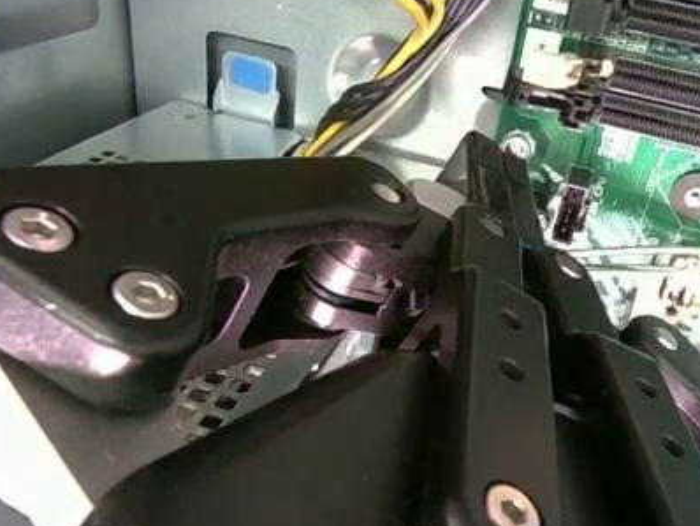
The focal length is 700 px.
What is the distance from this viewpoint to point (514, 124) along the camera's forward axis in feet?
0.542

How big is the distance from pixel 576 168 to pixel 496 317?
82mm

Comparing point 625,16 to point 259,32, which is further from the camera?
point 259,32

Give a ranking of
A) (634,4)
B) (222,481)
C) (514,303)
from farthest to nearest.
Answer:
(634,4)
(514,303)
(222,481)

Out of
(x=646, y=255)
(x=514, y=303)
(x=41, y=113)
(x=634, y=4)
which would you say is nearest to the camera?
(x=514, y=303)

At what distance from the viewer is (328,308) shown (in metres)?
0.118

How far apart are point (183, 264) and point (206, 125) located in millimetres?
124

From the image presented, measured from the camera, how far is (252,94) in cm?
19.9

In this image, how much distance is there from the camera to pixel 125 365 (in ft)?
0.231

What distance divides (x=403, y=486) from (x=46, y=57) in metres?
0.157

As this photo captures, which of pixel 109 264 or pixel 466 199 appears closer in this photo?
pixel 109 264

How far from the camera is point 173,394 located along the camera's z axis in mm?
78

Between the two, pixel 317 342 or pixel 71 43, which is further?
pixel 71 43

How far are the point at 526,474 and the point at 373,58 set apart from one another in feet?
0.443

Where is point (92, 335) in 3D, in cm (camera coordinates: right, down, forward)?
(-2.5, 0.7, 7.0)

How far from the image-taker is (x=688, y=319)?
0.168m

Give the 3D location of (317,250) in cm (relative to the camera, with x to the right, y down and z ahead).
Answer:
(-0.5, -0.2, 11.7)

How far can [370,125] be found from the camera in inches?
6.52

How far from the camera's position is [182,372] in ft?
0.250

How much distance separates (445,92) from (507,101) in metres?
0.025

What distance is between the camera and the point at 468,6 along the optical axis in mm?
148

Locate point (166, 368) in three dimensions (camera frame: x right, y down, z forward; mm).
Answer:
(-19, 11, 73)
